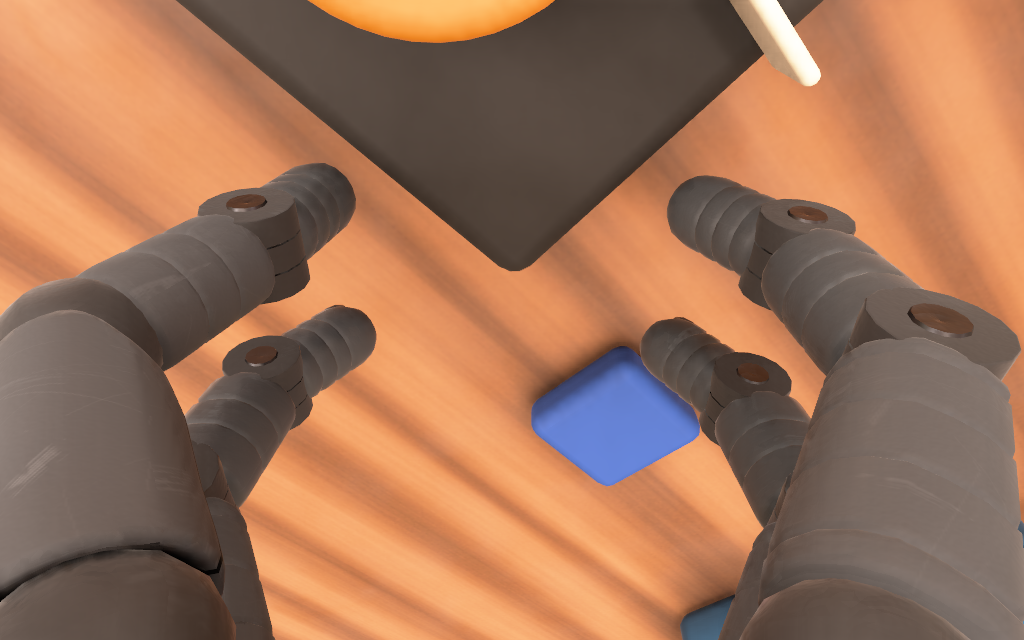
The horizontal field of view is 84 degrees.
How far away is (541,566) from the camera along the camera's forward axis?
0.300 meters

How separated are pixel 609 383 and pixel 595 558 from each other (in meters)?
0.134

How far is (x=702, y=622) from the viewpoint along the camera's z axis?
1.011 ft

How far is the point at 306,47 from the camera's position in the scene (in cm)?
10.5

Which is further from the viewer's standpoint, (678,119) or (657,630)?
(657,630)

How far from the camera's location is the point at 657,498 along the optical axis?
266mm

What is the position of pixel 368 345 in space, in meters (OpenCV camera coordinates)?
(-0.035, 0.006, 0.141)

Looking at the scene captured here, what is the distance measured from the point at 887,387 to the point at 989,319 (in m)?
0.025

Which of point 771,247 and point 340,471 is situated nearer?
point 771,247

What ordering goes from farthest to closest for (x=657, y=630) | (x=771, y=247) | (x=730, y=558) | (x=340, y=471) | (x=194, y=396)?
(x=657, y=630) → (x=730, y=558) → (x=340, y=471) → (x=194, y=396) → (x=771, y=247)

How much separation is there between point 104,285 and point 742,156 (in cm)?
16.5

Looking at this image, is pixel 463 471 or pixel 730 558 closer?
pixel 463 471

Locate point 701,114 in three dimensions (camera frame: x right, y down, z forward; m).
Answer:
(0.056, -0.060, 0.168)

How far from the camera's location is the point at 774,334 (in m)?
0.212

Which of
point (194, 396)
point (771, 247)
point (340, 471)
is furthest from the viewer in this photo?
point (340, 471)

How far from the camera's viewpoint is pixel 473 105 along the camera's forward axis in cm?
11.0

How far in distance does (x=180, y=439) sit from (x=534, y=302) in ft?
0.501

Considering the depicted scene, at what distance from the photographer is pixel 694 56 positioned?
0.342ft

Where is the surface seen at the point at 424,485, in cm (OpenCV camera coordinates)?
(-4.1, 7.7, 26.6)

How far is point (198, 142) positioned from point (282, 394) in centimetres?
10.3

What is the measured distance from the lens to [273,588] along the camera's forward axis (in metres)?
0.319

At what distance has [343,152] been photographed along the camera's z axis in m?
0.177

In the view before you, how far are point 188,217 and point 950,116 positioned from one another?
0.238m
